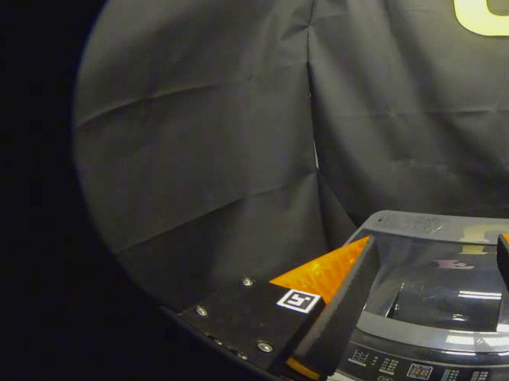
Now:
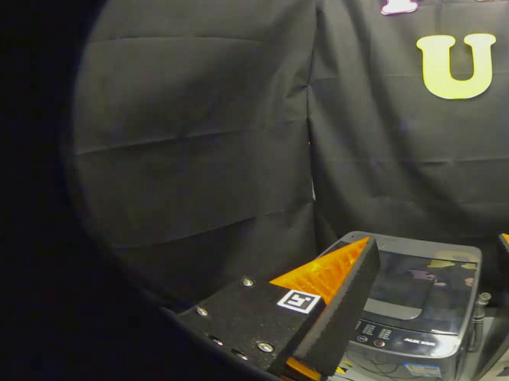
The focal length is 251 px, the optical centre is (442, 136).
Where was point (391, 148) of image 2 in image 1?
[417, 98]
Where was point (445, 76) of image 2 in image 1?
[482, 11]
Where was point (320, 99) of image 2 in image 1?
[325, 39]
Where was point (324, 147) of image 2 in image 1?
[330, 99]
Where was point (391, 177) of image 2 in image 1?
[418, 134]
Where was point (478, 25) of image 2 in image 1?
out of view
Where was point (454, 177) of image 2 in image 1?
[498, 133]
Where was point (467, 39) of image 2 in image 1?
out of view
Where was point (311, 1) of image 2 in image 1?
out of view
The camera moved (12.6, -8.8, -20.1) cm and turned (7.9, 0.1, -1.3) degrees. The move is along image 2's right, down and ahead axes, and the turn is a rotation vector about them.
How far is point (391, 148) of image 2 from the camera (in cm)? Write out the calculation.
In image 1: (417, 98)
Lens distortion: too large to triangulate
Estimated depth ≈ 97.7 cm
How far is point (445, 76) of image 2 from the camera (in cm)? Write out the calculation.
In image 1: (482, 11)
Lens distortion: too large to triangulate
Estimated depth ≈ 99.4 cm
